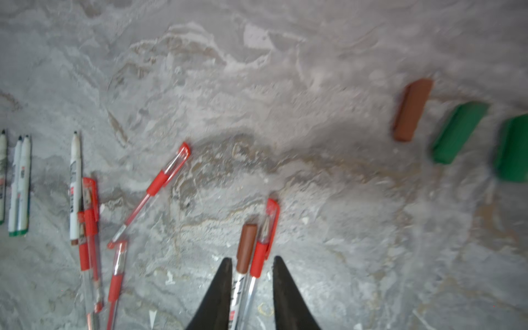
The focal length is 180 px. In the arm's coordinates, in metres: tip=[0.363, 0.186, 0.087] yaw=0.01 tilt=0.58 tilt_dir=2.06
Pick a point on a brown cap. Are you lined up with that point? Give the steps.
Brown cap: at (248, 235)
Going straight down, the gripper lands at: (278, 227)
Offset right in the picture ≈ -0.026 m
Offset up in the picture ≈ -0.007 m
Picture right, in the arm's axes = (cos(yaw), sin(yaw)) = (cos(0.01), sin(0.01)) = (1.000, 0.010)
Picture up, in the arm's axes = (-sin(yaw), cos(yaw)) = (-0.010, 1.000)
Move = offset right × picture right + offset up × picture up = -0.026 × (1.000, 0.010) + (-0.007) × (-0.010, 1.000) = (-0.026, -0.007) m
Goal = tip + move = (0.363, 0.186) + (-0.026, -0.007) = (0.337, 0.179) m
Length of the move = √((-0.026)² + (-0.007)²) = 0.027 m
Lined up (within 0.02 m)? 0.027 ≥ 0.02, so no
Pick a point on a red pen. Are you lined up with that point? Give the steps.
Red pen: at (169, 171)
Going straight down, the gripper lands at: (278, 227)
Offset right in the picture ≈ -0.115 m
Offset up in the picture ≈ 0.047 m
Picture right, in the arm's axes = (cos(yaw), sin(yaw)) = (cos(0.01), sin(0.01)) = (1.000, 0.010)
Picture up, in the arm's axes = (-sin(yaw), cos(yaw)) = (-0.010, 1.000)
Move = offset right × picture right + offset up × picture up = -0.115 × (1.000, 0.010) + 0.047 × (-0.010, 1.000) = (-0.115, 0.046) m
Goal = tip + move = (0.363, 0.186) + (-0.115, 0.046) = (0.248, 0.232) m
Length of the move = √((-0.115)² + 0.046²) = 0.124 m
Lined up (within 0.02 m)? 0.124 ≥ 0.02, so no
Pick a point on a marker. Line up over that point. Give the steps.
Marker: at (76, 183)
Going straight down, the gripper lands at: (278, 227)
Offset right in the picture ≈ -0.258 m
Offset up in the picture ≈ 0.032 m
Picture right, in the arm's axes = (cos(yaw), sin(yaw)) = (cos(0.01), sin(0.01)) = (1.000, 0.010)
Picture up, in the arm's axes = (-sin(yaw), cos(yaw)) = (-0.010, 1.000)
Move = offset right × picture right + offset up × picture up = -0.258 × (1.000, 0.010) + 0.032 × (-0.010, 1.000) = (-0.258, 0.029) m
Goal = tip + move = (0.363, 0.186) + (-0.258, 0.029) = (0.105, 0.215) m
Length of the move = √((-0.258)² + 0.029²) = 0.260 m
Lined up already (within 0.02 m)? 0.260 ≥ 0.02, so no
